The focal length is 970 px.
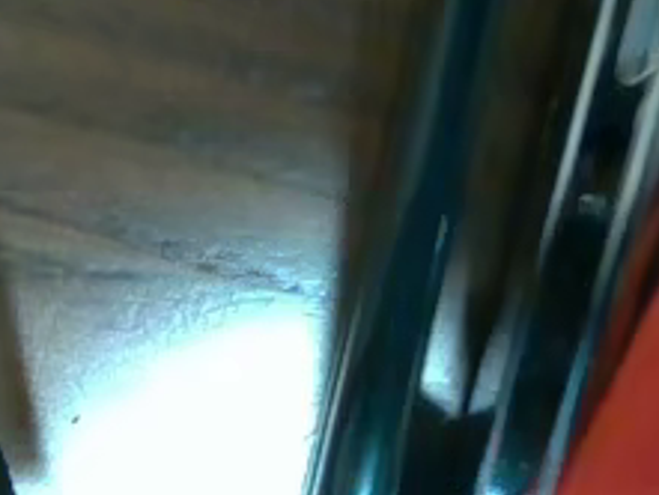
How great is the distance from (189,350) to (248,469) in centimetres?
1.6

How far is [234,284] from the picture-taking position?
101 millimetres

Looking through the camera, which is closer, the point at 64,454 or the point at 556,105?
the point at 556,105

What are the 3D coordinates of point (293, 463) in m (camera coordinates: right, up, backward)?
(-0.004, -0.023, -0.110)

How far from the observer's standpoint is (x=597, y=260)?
0.083 m

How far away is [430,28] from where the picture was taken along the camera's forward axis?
0.090 metres

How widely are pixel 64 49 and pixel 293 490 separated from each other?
0.174 feet

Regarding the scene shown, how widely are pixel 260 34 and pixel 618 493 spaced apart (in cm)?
5.3

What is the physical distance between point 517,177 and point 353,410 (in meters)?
0.028

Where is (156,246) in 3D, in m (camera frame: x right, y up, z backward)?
(-0.017, 0.000, -0.100)

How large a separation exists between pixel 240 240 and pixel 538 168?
0.031 metres

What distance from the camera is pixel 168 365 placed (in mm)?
105

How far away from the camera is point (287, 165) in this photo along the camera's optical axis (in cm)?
9.6

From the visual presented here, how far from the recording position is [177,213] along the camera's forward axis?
9.9 cm

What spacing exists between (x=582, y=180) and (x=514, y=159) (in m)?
0.014

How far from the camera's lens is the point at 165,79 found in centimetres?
9.3

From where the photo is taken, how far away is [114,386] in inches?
4.17

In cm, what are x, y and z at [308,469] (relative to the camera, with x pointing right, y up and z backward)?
(-0.2, -2.4, -11.0)

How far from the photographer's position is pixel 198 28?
0.299 ft
